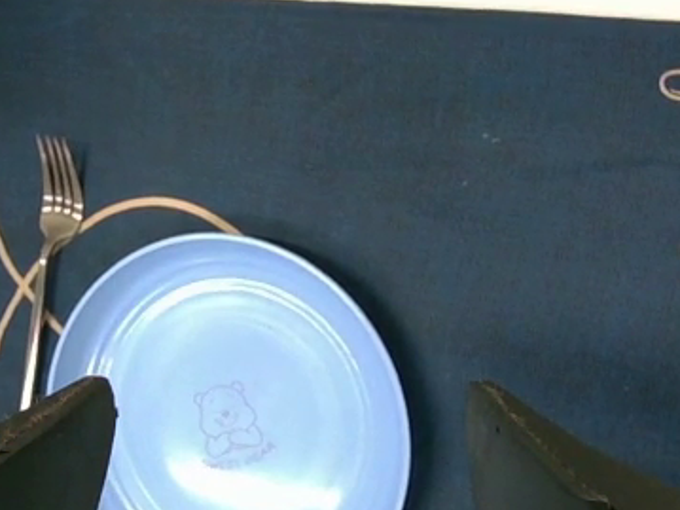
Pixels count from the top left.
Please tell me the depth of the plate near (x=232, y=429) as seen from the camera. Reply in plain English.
The plate near (x=232, y=429) has a depth from the camera of 382 millimeters.

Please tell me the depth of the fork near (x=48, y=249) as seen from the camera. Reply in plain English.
The fork near (x=48, y=249) has a depth from the camera of 415 millimeters.

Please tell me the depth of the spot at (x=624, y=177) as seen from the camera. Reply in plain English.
The spot at (x=624, y=177) has a depth from the camera of 325 millimeters.

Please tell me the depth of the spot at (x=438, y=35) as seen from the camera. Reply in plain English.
The spot at (x=438, y=35) has a depth from the camera of 349 millimeters.

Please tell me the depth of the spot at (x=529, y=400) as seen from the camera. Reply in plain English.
The spot at (x=529, y=400) has a depth from the camera of 339 millimeters.

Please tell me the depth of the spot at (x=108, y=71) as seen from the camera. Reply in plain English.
The spot at (x=108, y=71) has a depth from the camera of 401 millimeters.

